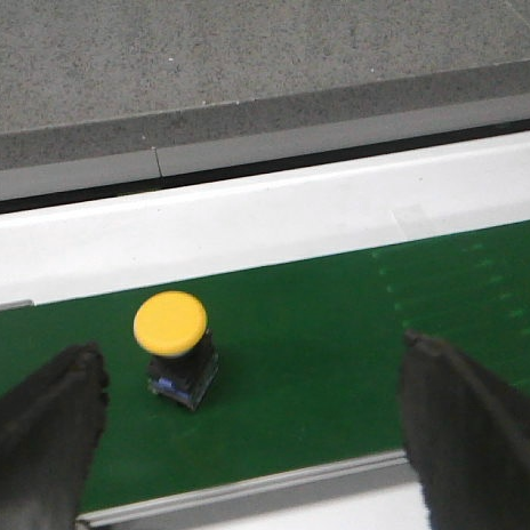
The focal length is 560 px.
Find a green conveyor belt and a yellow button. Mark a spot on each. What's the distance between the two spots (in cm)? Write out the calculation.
Green conveyor belt: pixel (519, 294), depth ~ 38.1 cm
Yellow button: pixel (171, 320), depth ~ 27.9 cm
Gap across the image ~ 22.1 cm
Depth gap = 38.1 - 27.9 = 10.2 cm
Straight-line distance = sqrt(gap across the image**2 + depth gap**2) = sqrt(22.1**2 + 10.2**2) = 24.3 cm
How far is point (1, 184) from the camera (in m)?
0.528
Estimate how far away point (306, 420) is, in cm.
33.3
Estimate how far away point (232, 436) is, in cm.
32.9
